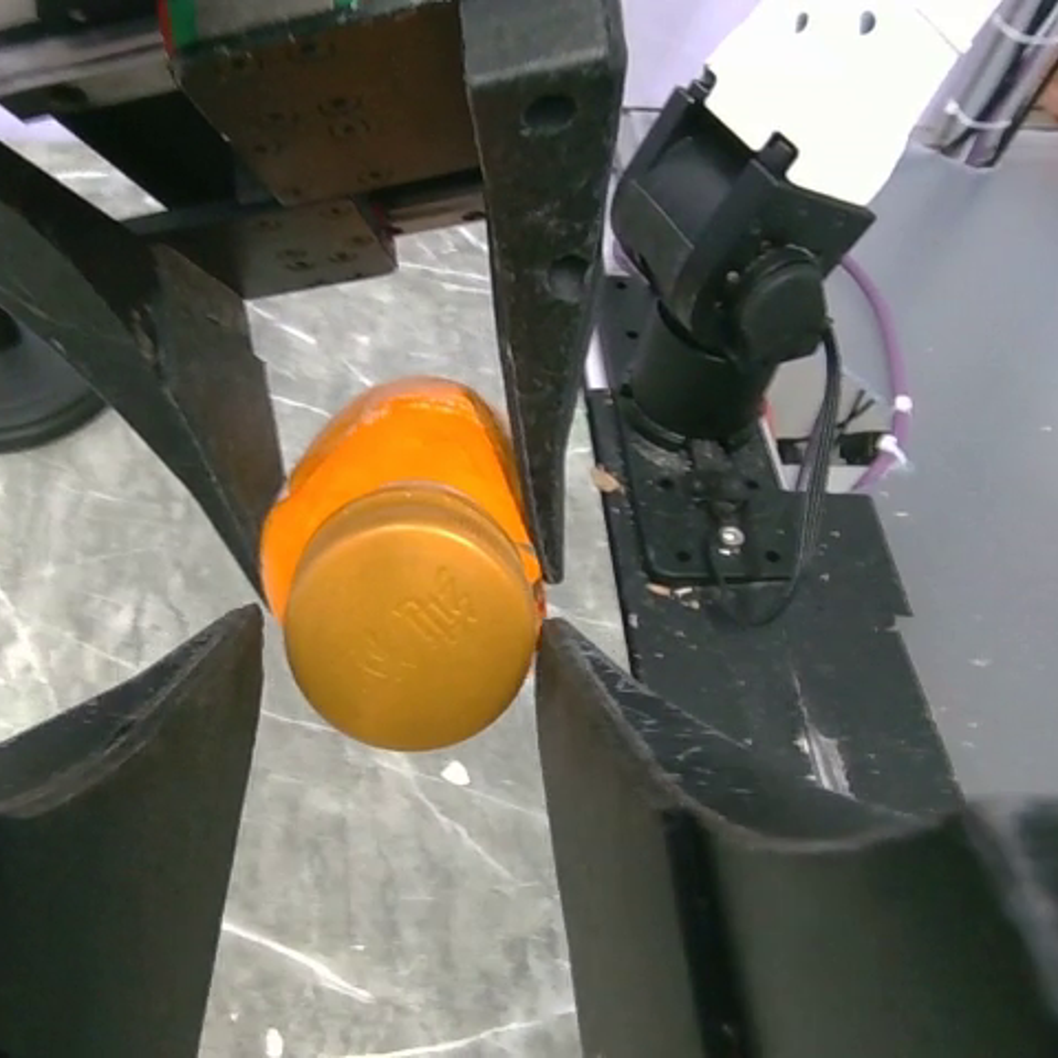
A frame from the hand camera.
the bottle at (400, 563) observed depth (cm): 13
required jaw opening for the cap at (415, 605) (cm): 4
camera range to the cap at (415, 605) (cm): 13
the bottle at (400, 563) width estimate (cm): 5
